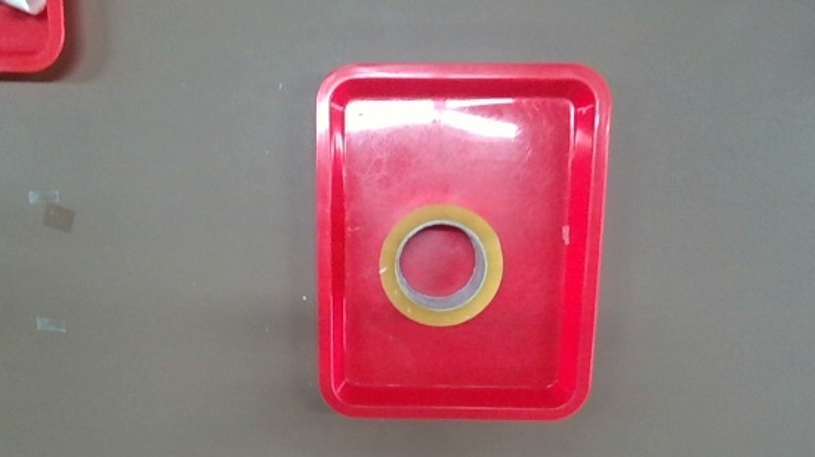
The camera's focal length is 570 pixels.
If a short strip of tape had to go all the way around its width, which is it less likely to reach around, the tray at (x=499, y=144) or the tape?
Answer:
the tray
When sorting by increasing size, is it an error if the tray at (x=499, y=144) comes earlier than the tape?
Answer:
yes
